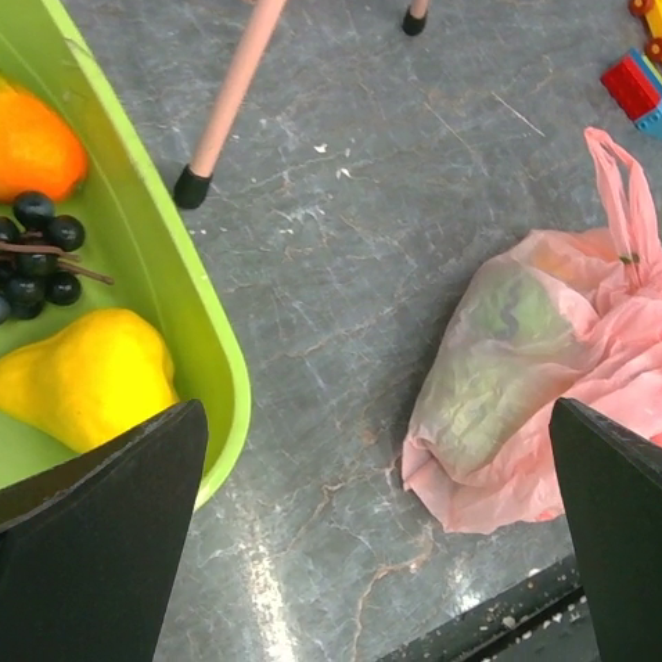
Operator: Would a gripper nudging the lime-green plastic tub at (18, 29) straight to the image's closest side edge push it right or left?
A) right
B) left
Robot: B)
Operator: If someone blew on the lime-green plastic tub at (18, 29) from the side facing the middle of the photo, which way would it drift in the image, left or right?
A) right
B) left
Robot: B)
